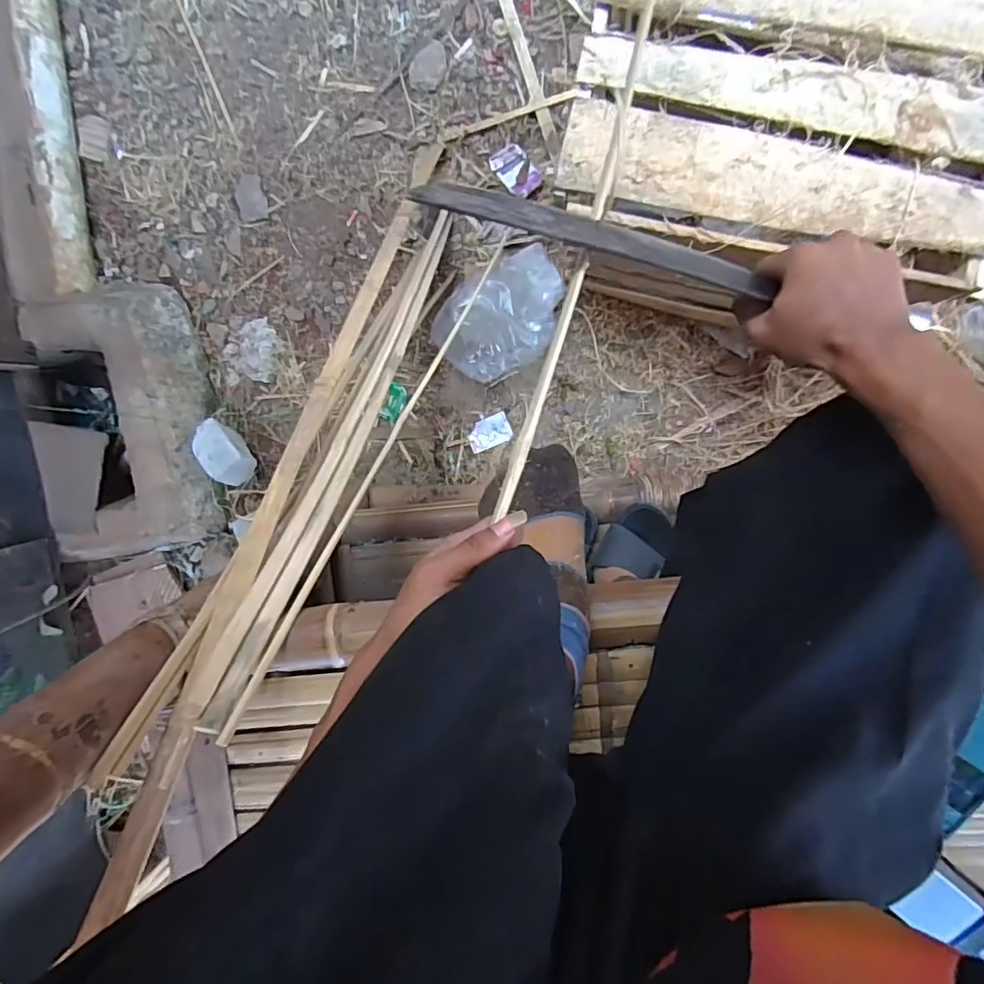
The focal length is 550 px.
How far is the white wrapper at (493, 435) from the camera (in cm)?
112.6
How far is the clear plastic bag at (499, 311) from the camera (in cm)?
103.8
